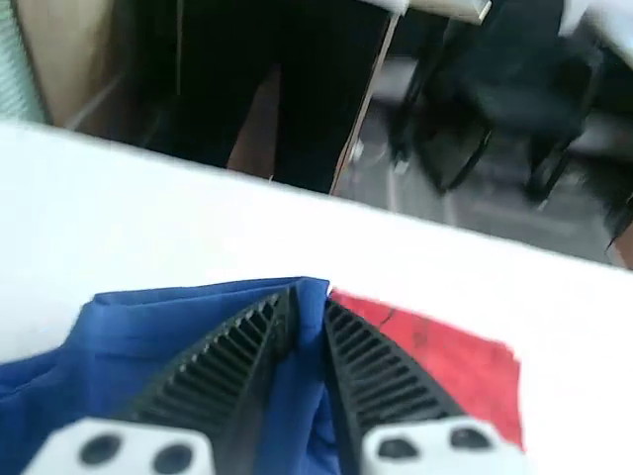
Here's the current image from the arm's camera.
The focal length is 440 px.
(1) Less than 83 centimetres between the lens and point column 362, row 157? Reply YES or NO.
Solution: NO
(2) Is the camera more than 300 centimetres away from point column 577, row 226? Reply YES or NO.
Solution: NO
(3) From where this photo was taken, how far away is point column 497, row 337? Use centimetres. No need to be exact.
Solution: 44
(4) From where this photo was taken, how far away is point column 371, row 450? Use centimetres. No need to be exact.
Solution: 7
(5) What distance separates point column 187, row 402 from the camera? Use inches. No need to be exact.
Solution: 3
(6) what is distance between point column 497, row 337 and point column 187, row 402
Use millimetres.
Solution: 411
